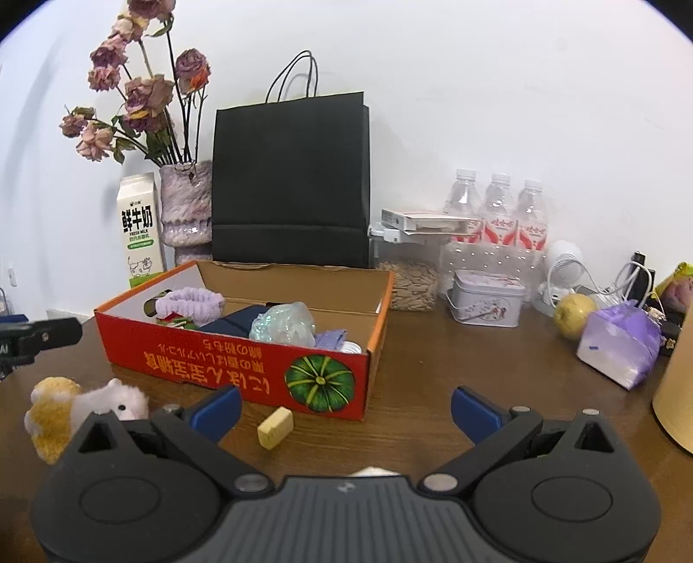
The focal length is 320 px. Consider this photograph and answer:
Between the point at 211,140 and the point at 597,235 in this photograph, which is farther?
the point at 211,140

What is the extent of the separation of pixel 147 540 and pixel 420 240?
44.0cm

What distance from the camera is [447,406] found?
287 millimetres

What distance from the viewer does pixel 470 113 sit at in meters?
0.45

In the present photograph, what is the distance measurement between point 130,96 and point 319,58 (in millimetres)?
334

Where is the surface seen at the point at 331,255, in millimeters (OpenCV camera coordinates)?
(-24, -84, 469)

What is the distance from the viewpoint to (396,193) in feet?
1.74

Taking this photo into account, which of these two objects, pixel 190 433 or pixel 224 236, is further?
pixel 224 236

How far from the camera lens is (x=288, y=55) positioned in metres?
0.45

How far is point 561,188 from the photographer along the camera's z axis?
46.0 cm

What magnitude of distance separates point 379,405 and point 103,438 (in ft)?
0.81

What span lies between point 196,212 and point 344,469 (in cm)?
46.1

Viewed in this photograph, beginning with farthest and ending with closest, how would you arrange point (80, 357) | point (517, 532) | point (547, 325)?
point (547, 325), point (80, 357), point (517, 532)

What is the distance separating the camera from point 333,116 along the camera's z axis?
1.283 ft

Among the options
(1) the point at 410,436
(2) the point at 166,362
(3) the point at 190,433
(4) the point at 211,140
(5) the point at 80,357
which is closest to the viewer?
(3) the point at 190,433

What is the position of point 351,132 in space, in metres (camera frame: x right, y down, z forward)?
(0.005, -0.245, 0.392)

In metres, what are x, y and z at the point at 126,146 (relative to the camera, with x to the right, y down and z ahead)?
(-0.392, -0.293, 0.412)

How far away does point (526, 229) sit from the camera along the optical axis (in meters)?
0.46

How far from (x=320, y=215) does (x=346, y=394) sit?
11.36 inches

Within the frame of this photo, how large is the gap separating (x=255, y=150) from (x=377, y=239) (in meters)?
0.23

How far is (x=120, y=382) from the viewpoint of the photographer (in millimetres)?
227

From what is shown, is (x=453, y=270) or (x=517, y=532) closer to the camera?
(x=517, y=532)

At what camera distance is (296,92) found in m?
0.48
